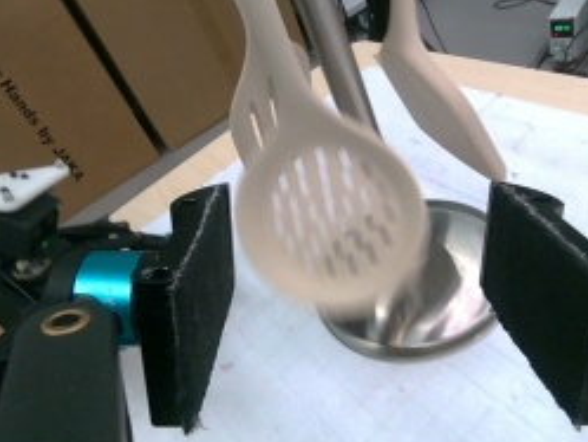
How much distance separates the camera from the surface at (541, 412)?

27.6 centimeters.

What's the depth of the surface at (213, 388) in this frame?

36.9 centimeters.

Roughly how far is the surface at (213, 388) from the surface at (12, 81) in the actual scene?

167.3 centimeters.

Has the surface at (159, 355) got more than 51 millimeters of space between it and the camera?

Yes.

